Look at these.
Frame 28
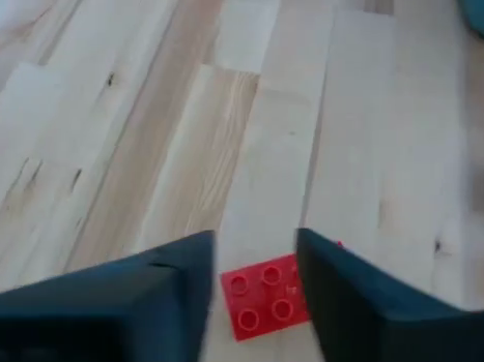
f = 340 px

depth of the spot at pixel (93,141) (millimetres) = 209
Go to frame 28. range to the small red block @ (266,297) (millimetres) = 157
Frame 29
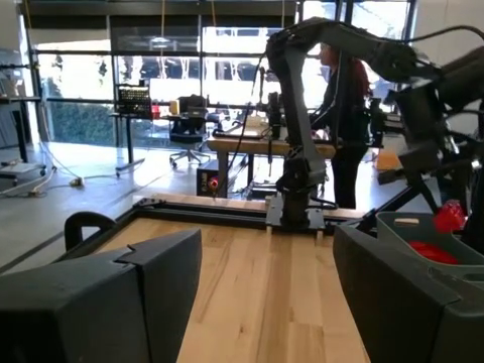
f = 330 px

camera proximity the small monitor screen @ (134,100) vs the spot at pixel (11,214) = spot at pixel (11,214)
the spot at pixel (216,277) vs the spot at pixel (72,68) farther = spot at pixel (72,68)
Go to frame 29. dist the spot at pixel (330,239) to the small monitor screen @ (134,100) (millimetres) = 4013
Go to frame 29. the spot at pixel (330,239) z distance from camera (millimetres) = 678
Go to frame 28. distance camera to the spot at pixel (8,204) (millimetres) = 189
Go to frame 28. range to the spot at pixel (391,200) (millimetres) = 198
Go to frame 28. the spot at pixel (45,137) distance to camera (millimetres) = 209
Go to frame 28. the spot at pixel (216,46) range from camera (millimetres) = 245
